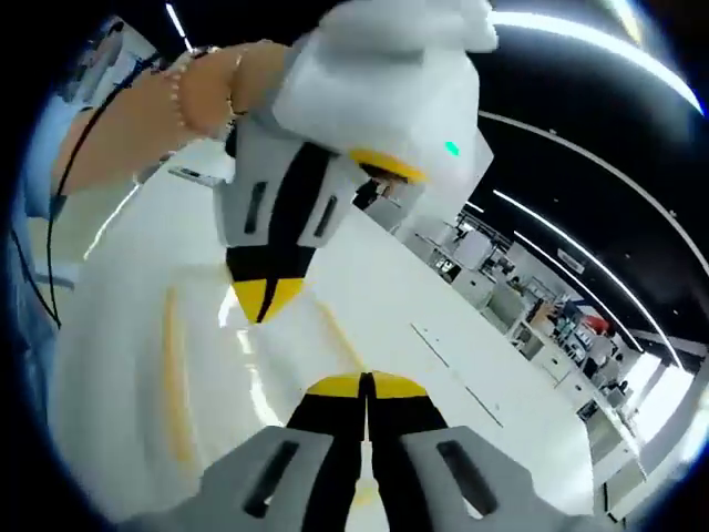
extra camera distance the surface at 536,359 compared to the surface at 473,351	3.7 feet
the surface at 369,328 observed depth	1.3 feet
shallower of the surface at 459,280 and the surface at 551,350	the surface at 551,350
